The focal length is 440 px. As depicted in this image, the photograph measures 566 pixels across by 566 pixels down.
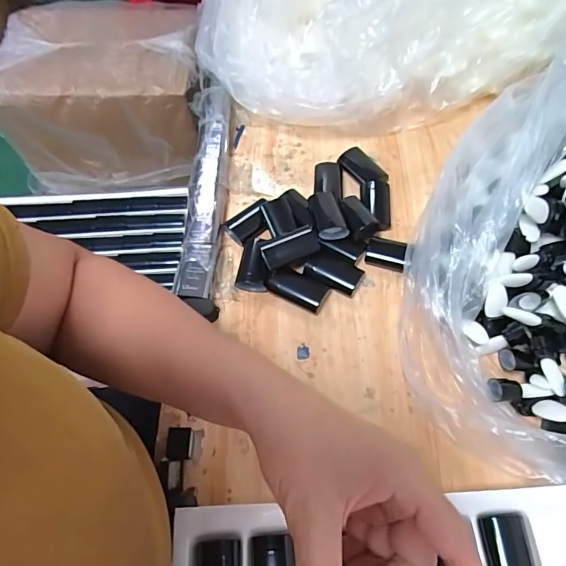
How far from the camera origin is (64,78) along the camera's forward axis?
3.620 feet

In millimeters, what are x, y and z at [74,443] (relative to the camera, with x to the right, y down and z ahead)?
(-91, 70, 194)

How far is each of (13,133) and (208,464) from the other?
4.007 feet

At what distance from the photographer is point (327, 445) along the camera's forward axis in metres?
0.210

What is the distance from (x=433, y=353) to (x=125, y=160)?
1132mm

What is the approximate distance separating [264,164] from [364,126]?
13.8 cm

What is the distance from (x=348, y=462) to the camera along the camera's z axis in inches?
8.00

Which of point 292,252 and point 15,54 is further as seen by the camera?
point 15,54

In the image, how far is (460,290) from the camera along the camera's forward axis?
0.403 meters

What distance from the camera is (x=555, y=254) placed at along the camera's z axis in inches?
16.78

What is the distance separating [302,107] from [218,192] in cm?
13.9

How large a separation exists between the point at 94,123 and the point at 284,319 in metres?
0.985

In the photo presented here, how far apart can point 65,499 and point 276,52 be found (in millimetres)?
510

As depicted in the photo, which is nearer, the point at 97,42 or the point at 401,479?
the point at 401,479

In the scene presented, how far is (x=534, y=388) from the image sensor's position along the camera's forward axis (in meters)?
0.366

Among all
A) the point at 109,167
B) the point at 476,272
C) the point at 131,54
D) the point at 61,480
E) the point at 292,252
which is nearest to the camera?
the point at 61,480

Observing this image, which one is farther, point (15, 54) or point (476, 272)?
point (15, 54)

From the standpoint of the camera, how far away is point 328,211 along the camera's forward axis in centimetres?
50.3

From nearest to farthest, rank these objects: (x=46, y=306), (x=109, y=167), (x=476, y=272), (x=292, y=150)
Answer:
1. (x=46, y=306)
2. (x=476, y=272)
3. (x=292, y=150)
4. (x=109, y=167)

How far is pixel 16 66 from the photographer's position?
1.132m

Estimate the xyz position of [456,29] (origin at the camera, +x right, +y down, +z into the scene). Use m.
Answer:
(0.207, -0.300, 0.521)

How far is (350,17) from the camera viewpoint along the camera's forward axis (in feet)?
1.521

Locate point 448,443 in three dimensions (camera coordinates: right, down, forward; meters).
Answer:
(0.146, 0.141, 0.379)
